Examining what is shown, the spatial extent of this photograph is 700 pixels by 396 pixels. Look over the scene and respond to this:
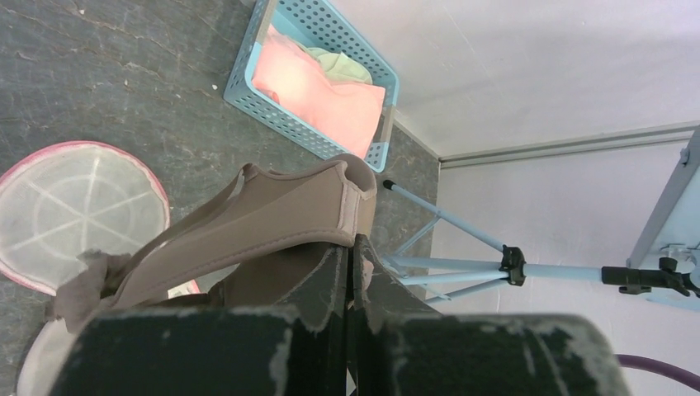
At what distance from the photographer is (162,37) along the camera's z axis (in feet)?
1.468

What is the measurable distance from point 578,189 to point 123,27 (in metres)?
0.869

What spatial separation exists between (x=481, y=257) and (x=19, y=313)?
820 mm

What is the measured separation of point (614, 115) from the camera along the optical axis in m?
0.708

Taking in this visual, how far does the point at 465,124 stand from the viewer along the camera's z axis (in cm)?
82.9

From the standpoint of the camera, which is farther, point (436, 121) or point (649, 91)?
point (436, 121)

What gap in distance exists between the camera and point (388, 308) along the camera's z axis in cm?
7.6

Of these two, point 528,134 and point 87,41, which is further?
point 528,134

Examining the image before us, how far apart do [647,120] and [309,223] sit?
2.746 ft

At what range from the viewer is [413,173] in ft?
2.869

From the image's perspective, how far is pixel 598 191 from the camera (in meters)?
0.758

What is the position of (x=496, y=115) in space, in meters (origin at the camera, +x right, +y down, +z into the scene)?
(0.307, -0.183, 0.775)

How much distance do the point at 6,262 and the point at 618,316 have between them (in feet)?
2.961

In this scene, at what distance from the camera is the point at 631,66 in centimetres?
58.1

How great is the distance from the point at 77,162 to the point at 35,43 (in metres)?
0.125

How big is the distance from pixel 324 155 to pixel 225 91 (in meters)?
0.194

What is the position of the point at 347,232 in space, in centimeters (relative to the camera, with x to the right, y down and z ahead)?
(-0.3, 1.2, 13.4)

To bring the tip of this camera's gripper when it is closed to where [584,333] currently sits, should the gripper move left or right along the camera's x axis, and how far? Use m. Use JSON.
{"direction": "right", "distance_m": 0.023}

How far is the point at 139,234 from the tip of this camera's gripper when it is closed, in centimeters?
35.7

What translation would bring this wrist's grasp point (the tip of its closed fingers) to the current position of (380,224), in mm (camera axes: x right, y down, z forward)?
(54, 37, 617)

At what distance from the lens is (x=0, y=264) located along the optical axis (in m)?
0.329

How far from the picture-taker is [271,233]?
144 millimetres

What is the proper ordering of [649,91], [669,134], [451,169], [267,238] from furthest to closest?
[451,169] > [669,134] > [649,91] > [267,238]

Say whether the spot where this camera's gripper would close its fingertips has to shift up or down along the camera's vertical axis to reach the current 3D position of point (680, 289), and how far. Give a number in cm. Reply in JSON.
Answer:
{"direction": "down", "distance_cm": 8.6}

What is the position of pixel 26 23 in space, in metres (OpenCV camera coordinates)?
(-0.327, -0.174, 0.352)

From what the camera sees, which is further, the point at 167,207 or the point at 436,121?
the point at 436,121

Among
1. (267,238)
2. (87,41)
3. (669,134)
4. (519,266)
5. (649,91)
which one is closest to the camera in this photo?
(267,238)
